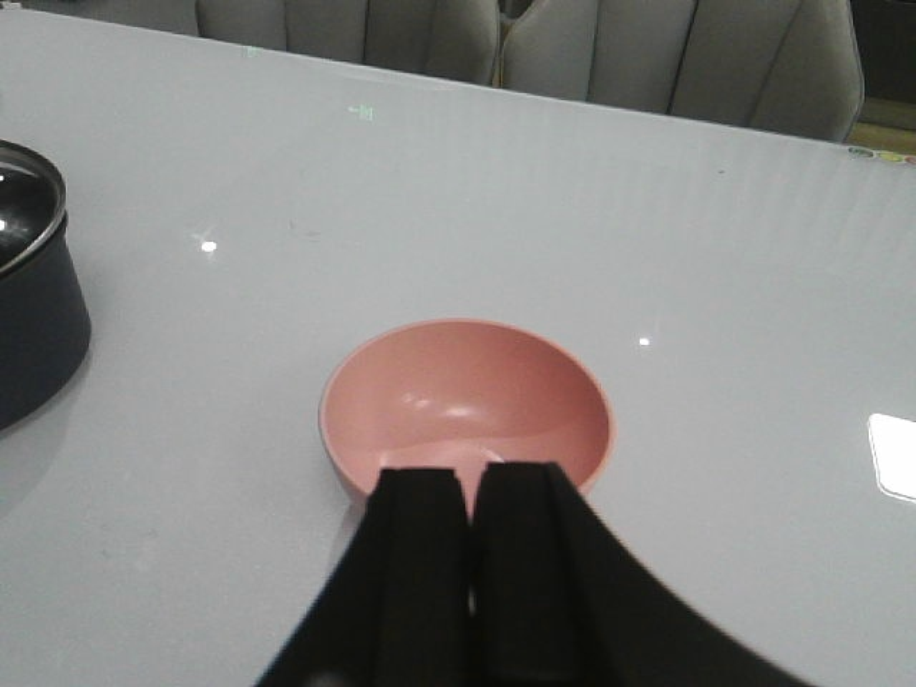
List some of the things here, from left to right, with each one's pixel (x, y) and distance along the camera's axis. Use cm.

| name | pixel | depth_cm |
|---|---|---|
| black pot | [45, 321] | 37.7 |
| gray chair | [447, 39] | 106.3 |
| pink bowl | [464, 395] | 39.3 |
| gray chair | [782, 66] | 95.3 |

